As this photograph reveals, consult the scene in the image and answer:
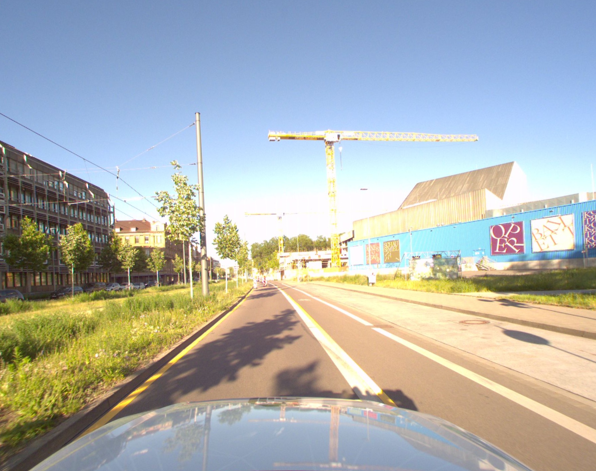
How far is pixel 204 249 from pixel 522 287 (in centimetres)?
1586

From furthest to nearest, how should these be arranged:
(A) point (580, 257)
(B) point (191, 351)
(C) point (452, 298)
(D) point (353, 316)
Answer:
1. (A) point (580, 257)
2. (C) point (452, 298)
3. (D) point (353, 316)
4. (B) point (191, 351)

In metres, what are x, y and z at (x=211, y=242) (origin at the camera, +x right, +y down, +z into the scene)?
(-6.76, 0.59, 24.62)

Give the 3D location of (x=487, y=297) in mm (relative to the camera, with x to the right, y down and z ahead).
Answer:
(7849, 2620, 14165)

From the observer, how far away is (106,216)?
215 feet

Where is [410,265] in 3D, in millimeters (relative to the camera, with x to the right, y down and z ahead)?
(9674, 2704, 29335)

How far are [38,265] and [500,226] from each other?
6059 cm

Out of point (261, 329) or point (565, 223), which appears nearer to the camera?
point (261, 329)

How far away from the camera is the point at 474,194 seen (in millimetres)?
74981

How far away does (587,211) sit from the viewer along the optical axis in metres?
42.2

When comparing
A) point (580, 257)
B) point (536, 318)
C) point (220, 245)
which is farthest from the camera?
point (580, 257)

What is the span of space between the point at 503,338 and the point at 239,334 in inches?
241

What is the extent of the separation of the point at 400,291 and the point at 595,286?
8.57 meters

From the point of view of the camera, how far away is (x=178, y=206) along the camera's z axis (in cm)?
1310

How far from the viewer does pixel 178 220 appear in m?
13.3

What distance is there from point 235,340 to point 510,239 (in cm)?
5223

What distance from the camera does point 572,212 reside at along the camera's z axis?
4348 cm

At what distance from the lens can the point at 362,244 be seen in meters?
75.2

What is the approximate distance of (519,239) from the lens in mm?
48109

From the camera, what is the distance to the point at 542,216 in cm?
4607

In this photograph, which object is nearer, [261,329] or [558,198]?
[261,329]

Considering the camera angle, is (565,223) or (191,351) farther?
(565,223)

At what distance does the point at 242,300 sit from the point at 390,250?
53267 millimetres
